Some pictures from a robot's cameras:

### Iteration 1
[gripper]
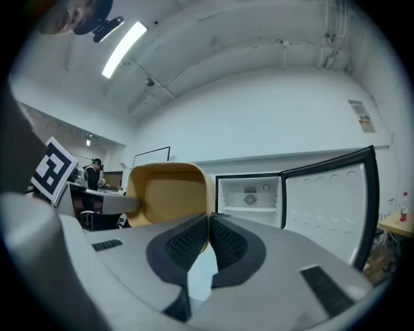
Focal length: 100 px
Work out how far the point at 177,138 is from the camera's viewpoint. Approx. 1.42 m
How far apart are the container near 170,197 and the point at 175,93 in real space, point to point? Approx. 2.17 m

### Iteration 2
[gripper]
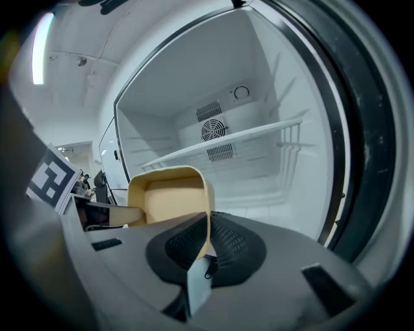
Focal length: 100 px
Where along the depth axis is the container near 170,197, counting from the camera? Approx. 0.15 m
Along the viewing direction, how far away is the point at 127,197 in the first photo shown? Approx. 0.14 m
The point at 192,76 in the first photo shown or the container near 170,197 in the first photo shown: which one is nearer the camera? The container near 170,197 in the first photo shown
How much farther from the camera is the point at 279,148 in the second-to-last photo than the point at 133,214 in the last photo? 0.64 m
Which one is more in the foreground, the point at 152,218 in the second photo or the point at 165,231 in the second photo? The point at 165,231 in the second photo
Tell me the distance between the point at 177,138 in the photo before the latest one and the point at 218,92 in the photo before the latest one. Approx. 0.93 m
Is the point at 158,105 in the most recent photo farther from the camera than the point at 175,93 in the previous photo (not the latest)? No
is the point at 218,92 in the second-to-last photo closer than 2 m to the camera Yes
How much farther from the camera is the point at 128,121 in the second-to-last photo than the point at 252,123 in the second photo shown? 1.87 m
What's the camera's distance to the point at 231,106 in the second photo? Approx. 0.27 m
